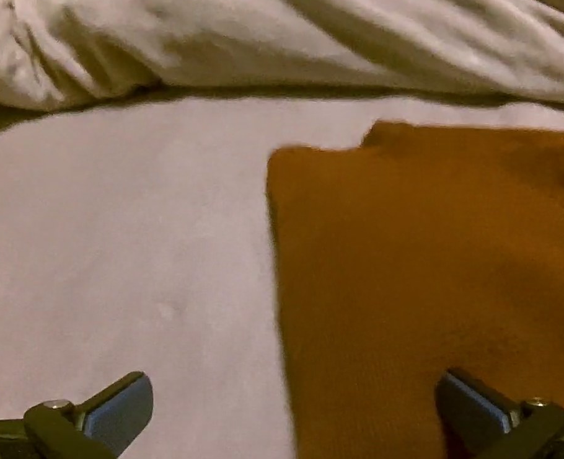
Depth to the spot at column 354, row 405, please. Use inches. Roughly 5.9 inches.
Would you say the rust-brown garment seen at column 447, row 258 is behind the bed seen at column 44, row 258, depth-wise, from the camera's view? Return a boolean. False
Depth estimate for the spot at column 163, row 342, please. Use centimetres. Roughly 23.5 centimetres.
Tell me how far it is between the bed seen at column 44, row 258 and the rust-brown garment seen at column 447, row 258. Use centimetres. Roughly 25.7 centimetres.
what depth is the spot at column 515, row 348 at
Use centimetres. Roughly 14.7 centimetres.
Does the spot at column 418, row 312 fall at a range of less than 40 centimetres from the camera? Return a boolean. True
